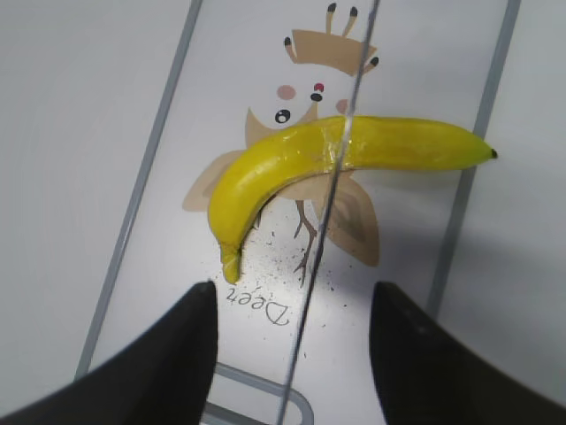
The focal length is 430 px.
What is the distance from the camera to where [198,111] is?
30.2cm

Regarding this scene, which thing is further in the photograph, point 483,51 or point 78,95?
point 78,95

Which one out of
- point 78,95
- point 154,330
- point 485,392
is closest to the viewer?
point 485,392

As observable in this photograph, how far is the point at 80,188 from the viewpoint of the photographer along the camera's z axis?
318mm

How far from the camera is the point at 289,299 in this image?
28.6 cm

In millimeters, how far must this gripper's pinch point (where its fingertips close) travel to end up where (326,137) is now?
161

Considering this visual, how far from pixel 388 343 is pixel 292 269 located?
0.19 metres

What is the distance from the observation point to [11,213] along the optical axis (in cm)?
32.6

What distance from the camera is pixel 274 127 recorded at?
0.29m

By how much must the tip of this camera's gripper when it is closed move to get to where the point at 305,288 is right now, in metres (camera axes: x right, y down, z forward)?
(0.011, 0.025, 0.164)

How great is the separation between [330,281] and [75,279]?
183 mm

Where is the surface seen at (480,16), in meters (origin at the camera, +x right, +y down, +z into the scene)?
(0.125, -0.118, 0.281)

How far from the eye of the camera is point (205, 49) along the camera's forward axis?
0.30 metres

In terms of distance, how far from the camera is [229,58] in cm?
30.2

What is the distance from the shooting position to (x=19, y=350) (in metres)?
0.32

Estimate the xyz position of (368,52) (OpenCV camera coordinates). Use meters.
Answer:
(0.055, -0.098, 0.290)

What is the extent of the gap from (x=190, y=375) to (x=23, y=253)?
11.26 inches

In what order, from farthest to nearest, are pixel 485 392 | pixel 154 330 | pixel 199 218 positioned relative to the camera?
pixel 199 218
pixel 154 330
pixel 485 392

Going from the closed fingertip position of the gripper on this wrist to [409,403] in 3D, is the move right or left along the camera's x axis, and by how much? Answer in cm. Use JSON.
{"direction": "right", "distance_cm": 2.3}

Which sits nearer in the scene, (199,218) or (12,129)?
(199,218)

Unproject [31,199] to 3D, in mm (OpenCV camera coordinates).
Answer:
(-188, 0, 324)

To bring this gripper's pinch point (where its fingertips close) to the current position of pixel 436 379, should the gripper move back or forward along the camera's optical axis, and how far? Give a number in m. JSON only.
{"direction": "back", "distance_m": 0.046}

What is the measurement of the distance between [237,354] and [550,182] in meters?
0.23

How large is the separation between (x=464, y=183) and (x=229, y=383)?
0.659 ft

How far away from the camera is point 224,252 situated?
0.896 ft

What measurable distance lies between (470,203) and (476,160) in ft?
0.11

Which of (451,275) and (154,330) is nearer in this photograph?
(154,330)
